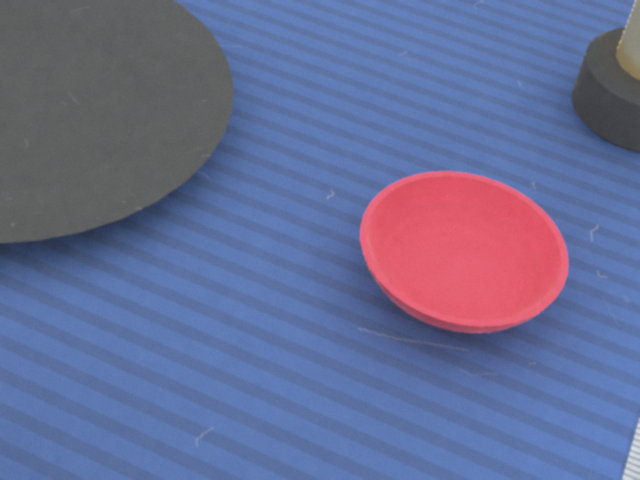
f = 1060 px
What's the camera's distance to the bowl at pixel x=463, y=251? Roughly 476 mm from the viewpoint.
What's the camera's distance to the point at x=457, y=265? Roughly 470 mm from the viewpoint.
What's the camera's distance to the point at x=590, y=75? Roughly 535 mm from the viewpoint.
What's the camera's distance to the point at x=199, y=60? Roughly 533 mm from the viewpoint.
